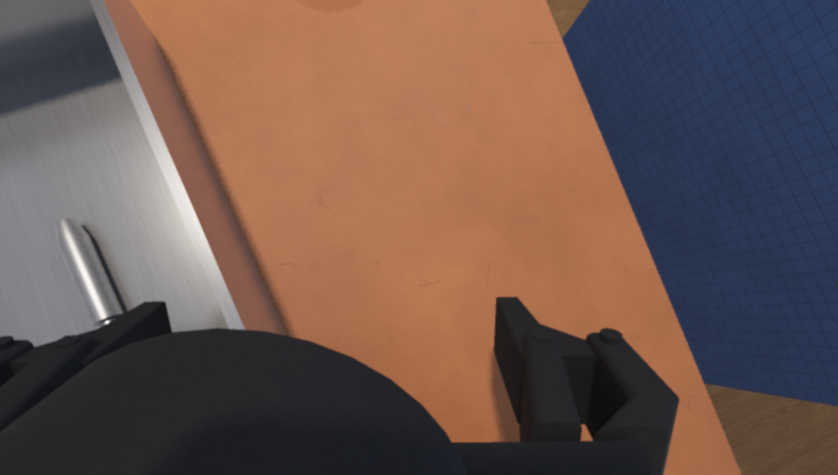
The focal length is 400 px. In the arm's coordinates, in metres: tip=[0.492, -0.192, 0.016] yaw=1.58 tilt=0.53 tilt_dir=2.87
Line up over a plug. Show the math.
Plug: at (87, 272)
Spot straight below the gripper: (338, 326)
Error right in the picture ≈ -0.081 m
Error up in the picture ≈ 0.018 m
Picture right, in the arm's axes = (cos(yaw), sin(yaw)) = (cos(1.58), sin(1.58)) = (-0.009, 1.000)
Picture up, in the arm's axes = (-sin(yaw), cos(yaw)) = (-1.000, -0.009)
Move = error right × picture right + error up × picture up = -0.081 × (-0.009, 1.000) + 0.018 × (-1.000, -0.009) = (-0.017, -0.081) m
Target = tip + move = (0.492, -0.192) + (-0.017, -0.081) = (0.475, -0.273) m
Distance to move = √((-0.017)² + (-0.081)²) = 0.083 m
Lined up to begin with (within 0.02 m)? 0.083 ≥ 0.02, so no
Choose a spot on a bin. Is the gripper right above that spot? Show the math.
Bin: at (109, 178)
Spot straight below the gripper: (338, 326)
Error right in the picture ≈ -0.084 m
Error up in the picture ≈ 0.054 m
Picture right, in the arm's axes = (cos(yaw), sin(yaw)) = (cos(1.58), sin(1.58)) = (-0.009, 1.000)
Picture up, in the arm's axes = (-sin(yaw), cos(yaw)) = (-1.000, -0.009)
Move = error right × picture right + error up × picture up = -0.084 × (-0.009, 1.000) + 0.054 × (-1.000, -0.009) = (-0.053, -0.084) m
Target = tip + move = (0.492, -0.192) + (-0.053, -0.084) = (0.439, -0.276) m
Distance to move = √((-0.053)² + (-0.084)²) = 0.099 m
Lined up (within 0.02 m)? 0.099 ≥ 0.02, so no
